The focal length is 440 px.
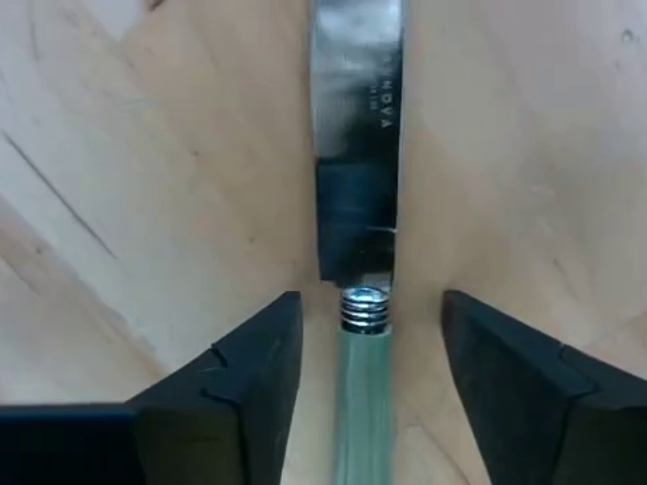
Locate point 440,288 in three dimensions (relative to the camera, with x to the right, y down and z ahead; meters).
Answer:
(0.027, 0.011, 0.102)

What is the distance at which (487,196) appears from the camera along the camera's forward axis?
3.72 inches

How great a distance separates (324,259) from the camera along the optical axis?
0.10m

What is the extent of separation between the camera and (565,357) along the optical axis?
6.8 centimetres

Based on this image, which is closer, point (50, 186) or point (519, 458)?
point (519, 458)

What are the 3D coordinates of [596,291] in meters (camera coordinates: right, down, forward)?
(0.064, 0.011, 0.100)

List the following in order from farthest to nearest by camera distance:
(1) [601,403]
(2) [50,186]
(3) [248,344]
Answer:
1. (2) [50,186]
2. (3) [248,344]
3. (1) [601,403]

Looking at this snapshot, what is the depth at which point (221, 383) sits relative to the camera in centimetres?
6.5

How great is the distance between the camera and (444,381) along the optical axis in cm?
11.0

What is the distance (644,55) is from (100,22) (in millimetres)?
108

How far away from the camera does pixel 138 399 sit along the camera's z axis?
6.2cm

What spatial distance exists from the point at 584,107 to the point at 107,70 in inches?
3.86

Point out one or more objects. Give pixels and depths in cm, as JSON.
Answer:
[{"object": "knife", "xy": [357, 177], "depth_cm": 8.8}, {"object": "green handle", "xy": [364, 406], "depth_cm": 10.5}]

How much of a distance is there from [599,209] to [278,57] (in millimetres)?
76

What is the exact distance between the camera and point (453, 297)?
99 millimetres

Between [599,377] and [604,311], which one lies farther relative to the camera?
[604,311]

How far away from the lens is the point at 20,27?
9.0 centimetres

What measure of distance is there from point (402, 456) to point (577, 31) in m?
0.11
